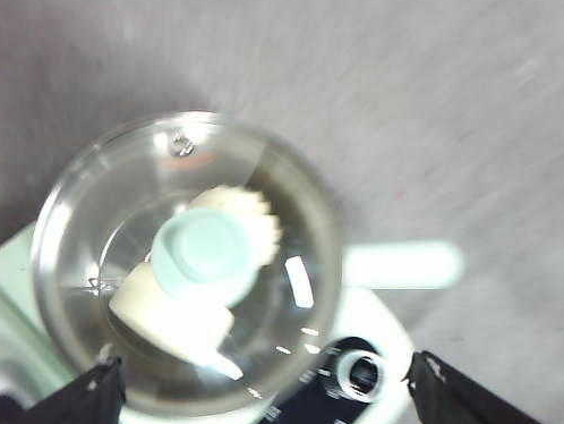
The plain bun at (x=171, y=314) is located 14.8 centimetres from the end effector's fingertips.
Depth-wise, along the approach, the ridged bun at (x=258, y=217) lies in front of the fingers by 15.3 centimetres.
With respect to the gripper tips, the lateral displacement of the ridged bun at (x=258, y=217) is 0.7 centimetres left.
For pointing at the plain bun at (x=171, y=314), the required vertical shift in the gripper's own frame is down.
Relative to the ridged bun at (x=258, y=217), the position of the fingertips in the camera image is lower.
